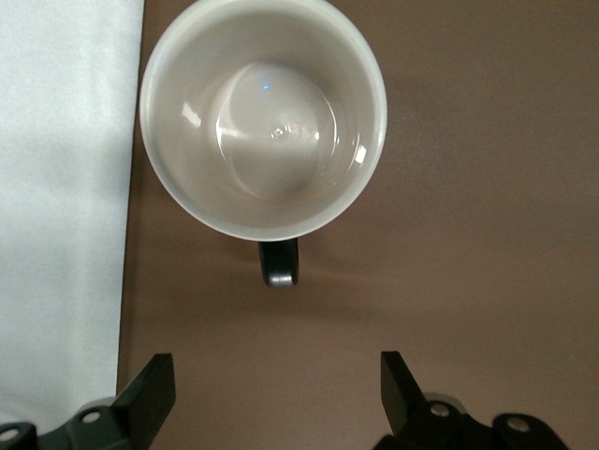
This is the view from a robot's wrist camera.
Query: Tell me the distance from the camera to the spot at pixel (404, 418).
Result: 11.6 centimeters
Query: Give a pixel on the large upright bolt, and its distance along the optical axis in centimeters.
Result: Large upright bolt not found
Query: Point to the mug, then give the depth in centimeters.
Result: (263, 113), 18.4 centimeters
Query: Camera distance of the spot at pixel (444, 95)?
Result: 21.3 centimeters
